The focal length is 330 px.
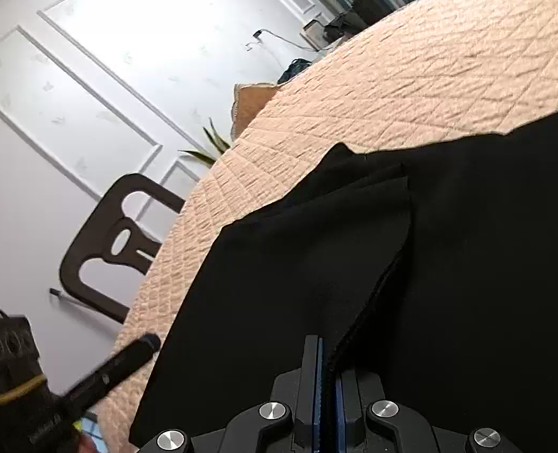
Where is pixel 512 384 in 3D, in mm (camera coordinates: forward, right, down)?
(67, 65, 44)

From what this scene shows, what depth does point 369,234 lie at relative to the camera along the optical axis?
14.2cm

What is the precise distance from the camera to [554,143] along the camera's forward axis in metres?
0.093

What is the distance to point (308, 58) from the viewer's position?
288.6cm

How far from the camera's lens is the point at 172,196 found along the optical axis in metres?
0.888

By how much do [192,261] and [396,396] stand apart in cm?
30.2

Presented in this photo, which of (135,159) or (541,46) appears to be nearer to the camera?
(541,46)

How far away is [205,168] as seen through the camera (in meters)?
1.867

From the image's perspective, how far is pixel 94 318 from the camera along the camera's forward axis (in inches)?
49.70

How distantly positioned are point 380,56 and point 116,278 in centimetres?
137.3

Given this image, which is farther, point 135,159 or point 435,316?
point 135,159

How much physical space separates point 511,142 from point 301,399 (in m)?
0.130

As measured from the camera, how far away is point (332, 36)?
10.374 feet

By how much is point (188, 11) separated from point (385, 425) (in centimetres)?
279.0

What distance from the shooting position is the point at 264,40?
8.429 feet

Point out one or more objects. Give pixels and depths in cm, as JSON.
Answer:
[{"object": "pants", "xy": [510, 279], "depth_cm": 8.4}, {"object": "dark chair", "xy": [113, 245], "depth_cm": 76.9}]

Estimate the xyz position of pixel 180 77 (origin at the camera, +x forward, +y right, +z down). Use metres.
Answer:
(1.917, -0.661, -0.973)

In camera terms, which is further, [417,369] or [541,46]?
[541,46]
